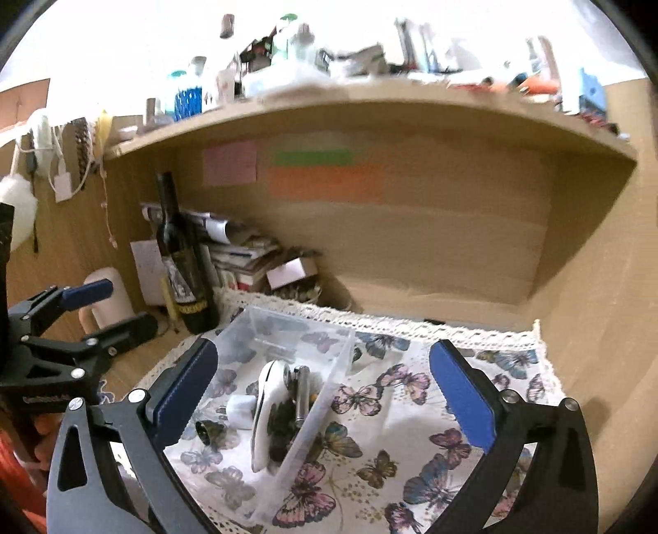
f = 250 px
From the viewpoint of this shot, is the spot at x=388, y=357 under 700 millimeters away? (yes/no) Yes
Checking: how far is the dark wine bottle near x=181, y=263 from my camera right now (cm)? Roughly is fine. 37 centimeters
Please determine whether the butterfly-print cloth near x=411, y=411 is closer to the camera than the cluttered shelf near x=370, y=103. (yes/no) No
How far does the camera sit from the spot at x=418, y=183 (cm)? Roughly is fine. 38 centimeters
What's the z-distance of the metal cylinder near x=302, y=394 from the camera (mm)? 283 millimeters
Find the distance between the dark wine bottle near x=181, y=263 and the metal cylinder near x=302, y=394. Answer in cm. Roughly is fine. 27 centimeters
